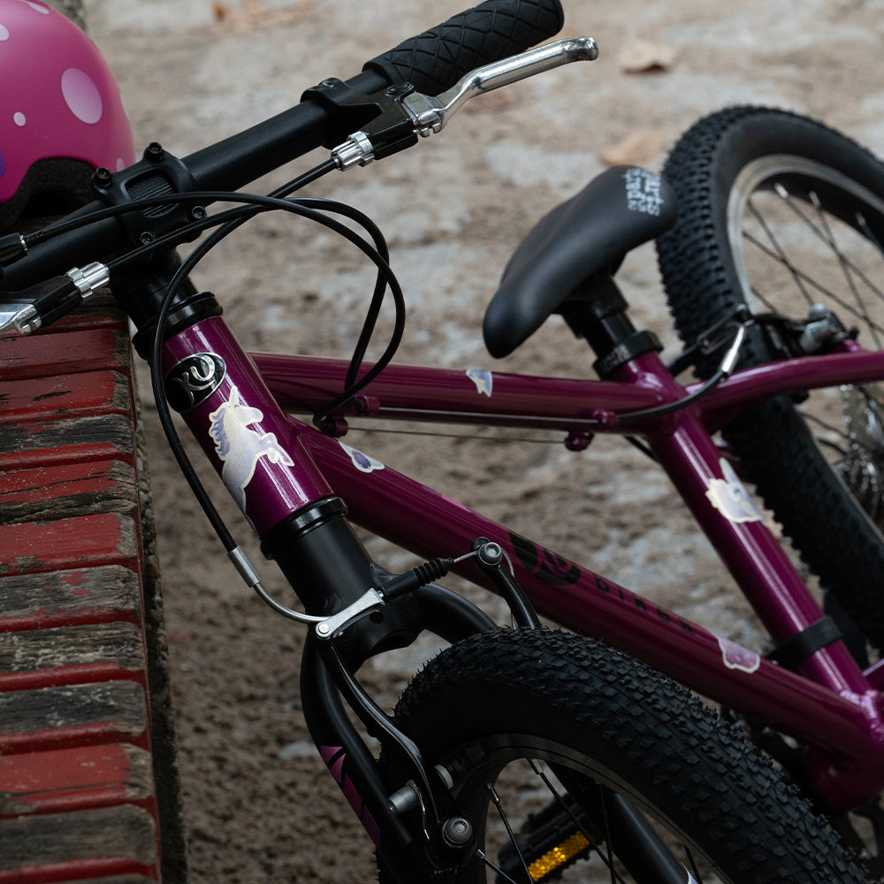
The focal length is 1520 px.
Query: What's the camera's distance to the black plastic bracket seen at 366,115?
Result: 77.5 centimeters
Query: depth of the unicorn sticker seen at 242,445
Result: 76.4 centimeters
Query: Is the gap between the camera and the bicycle saddle seen at 575,249 smaller than 50 centimeters?
Result: no
Query: Would you say the down tube seen at 590,601 lies more than 200 centimeters from where the camera is?
Result: no
Query: What's the z-distance of pixel 244,404 from the camera?
Result: 77.2 centimeters
Query: Camera-to-pixel 224,365 range?
Result: 77.4 centimeters
